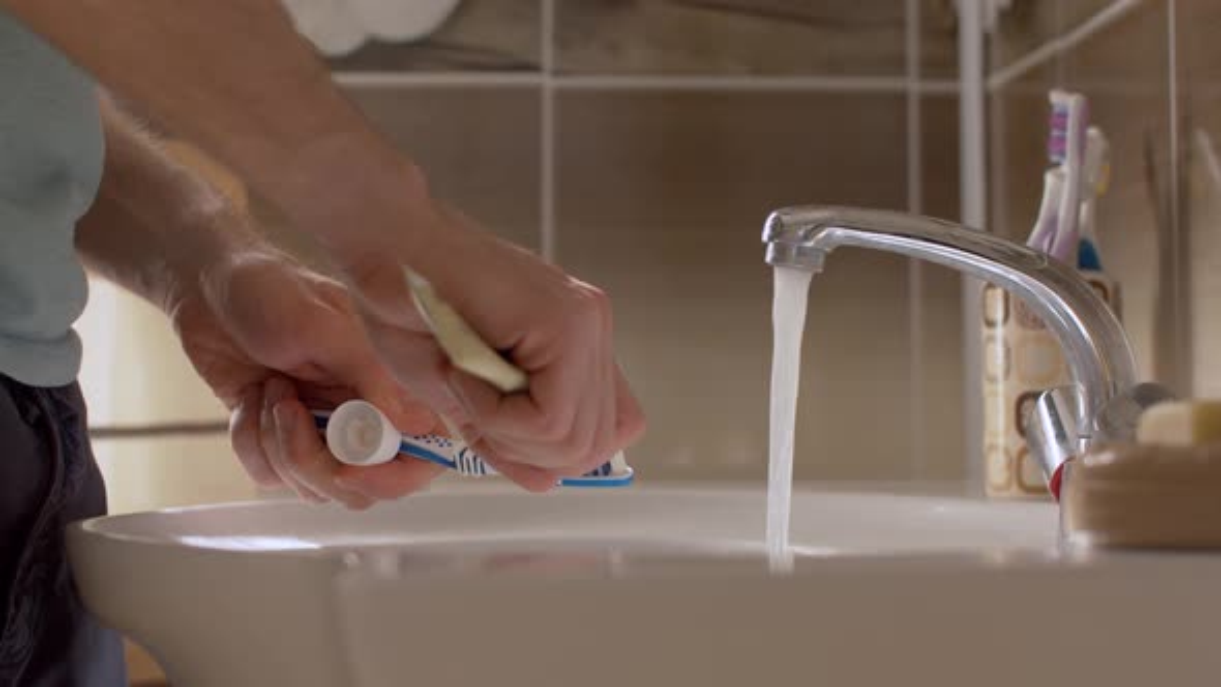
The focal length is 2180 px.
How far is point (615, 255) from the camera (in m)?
1.606
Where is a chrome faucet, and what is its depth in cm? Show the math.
Position in the image: (1029, 282)
Opposite edges: (789, 207), (1145, 406)
Size in pixels = √((1145 − 789)² + (406 − 207)²) = 408 px
True size ≈ 17.8 cm
Depth = focal length × true size / size in pixels = 2180 × 17.8 / 408 = 95.1 cm
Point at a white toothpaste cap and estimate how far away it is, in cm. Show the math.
Position in the image: (363, 435)
Opposite edges: (328, 421), (398, 452)
Size in pixels = √((398 − 328)² + (452 − 421)²) = 77 px
True size ≈ 3.5 cm
Depth = focal length × true size / size in pixels = 2180 × 3.5 / 77 = 99.1 cm
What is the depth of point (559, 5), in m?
1.607
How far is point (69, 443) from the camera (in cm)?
91.0
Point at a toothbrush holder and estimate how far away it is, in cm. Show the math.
Position in the image: (1019, 385)
Opposite edges: (998, 497), (1081, 272)
Size in pixels = √((1081 − 998)² + (497 − 272)²) = 240 px
True size ≈ 13.6 cm
Depth = focal length × true size / size in pixels = 2180 × 13.6 / 240 = 123.5 cm
